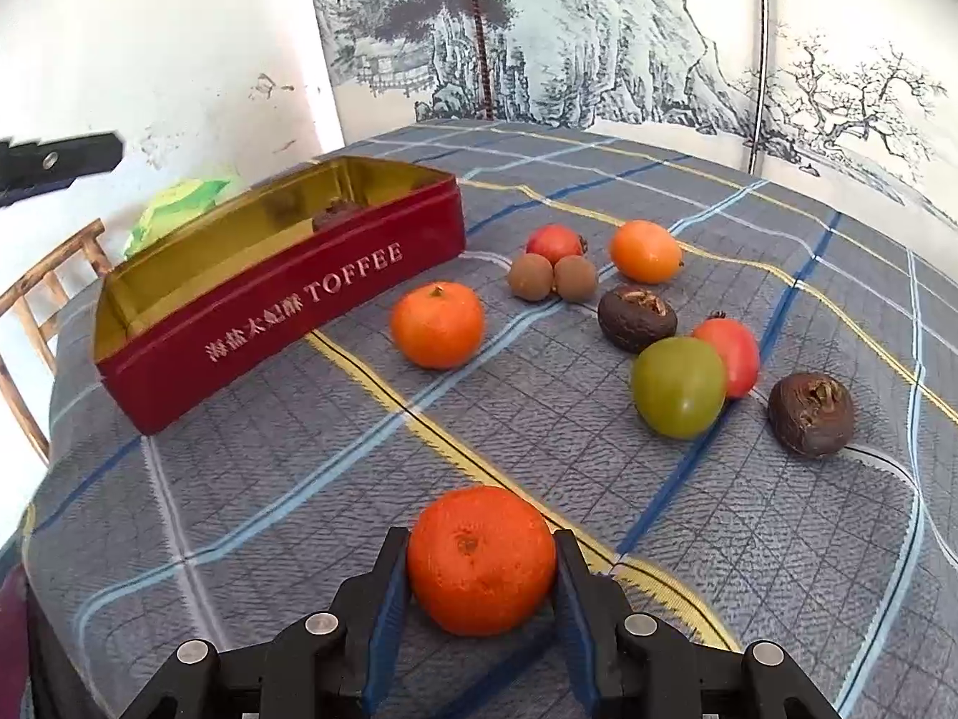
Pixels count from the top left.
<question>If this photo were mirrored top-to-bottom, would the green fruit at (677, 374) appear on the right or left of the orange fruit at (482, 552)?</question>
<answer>right</answer>
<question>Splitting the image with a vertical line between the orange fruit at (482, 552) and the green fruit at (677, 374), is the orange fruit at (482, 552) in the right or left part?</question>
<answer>left</answer>
